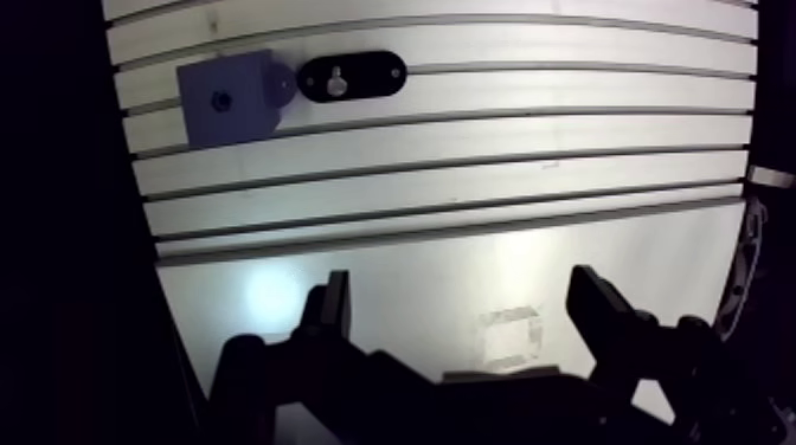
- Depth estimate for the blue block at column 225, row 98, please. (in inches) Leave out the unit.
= 14.6
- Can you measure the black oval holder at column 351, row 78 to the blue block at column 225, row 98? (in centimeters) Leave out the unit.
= 12.1
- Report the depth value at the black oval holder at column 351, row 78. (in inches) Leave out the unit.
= 16.5
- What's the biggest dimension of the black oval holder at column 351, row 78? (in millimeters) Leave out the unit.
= 107
